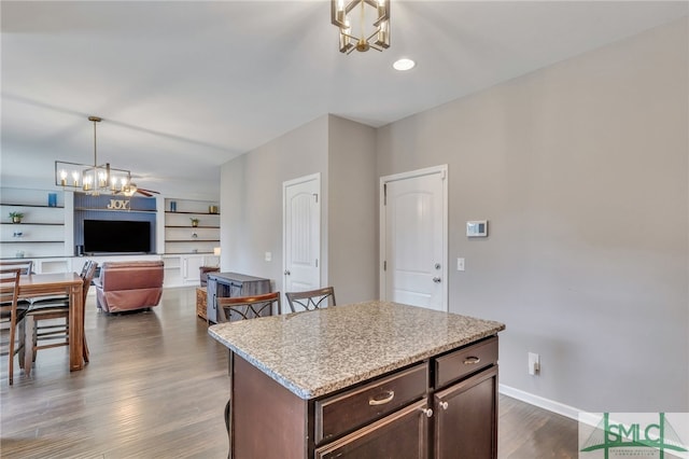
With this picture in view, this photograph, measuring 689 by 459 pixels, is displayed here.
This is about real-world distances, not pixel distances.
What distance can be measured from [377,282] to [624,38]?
120 inches

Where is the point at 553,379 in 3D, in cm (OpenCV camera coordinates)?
(161, 116, 261)

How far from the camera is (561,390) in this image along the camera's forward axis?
2.56 meters

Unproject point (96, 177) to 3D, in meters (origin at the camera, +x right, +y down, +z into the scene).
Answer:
(-3.21, -0.67, 4.37)

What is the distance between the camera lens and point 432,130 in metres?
3.51

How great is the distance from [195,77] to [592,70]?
10.2 ft

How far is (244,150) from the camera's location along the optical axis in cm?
526

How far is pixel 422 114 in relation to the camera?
3.60 meters

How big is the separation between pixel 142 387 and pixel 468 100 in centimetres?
398

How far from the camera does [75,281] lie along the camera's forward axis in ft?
11.3

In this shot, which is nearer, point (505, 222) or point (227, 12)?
point (227, 12)

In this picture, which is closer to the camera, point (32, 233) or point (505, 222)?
point (505, 222)

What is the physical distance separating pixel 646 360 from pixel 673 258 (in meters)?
0.68

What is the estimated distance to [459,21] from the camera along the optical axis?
6.97ft

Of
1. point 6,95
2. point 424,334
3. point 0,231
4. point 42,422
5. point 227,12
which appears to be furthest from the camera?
point 0,231

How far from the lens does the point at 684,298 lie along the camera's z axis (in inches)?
81.4

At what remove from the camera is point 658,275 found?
7.07 feet

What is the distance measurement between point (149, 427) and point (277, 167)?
323 cm

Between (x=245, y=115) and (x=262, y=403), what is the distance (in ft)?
10.7

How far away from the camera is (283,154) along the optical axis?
4527 mm

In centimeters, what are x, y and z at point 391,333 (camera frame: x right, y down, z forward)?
(22, 49, 161)

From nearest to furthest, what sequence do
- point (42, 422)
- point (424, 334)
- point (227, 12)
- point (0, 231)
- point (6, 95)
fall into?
1. point (424, 334)
2. point (227, 12)
3. point (42, 422)
4. point (6, 95)
5. point (0, 231)

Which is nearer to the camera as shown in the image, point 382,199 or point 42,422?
point 42,422
